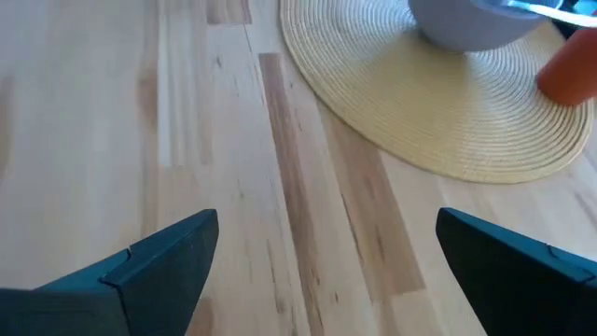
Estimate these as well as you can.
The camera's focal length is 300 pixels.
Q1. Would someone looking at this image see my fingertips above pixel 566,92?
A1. no

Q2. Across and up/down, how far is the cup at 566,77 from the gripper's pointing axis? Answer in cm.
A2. 25.8 centimetres right and 3.5 centimetres up

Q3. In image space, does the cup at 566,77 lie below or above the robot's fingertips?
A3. above

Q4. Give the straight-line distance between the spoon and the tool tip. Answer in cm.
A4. 28.3 centimetres

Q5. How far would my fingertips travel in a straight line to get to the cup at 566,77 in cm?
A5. 34.5 centimetres

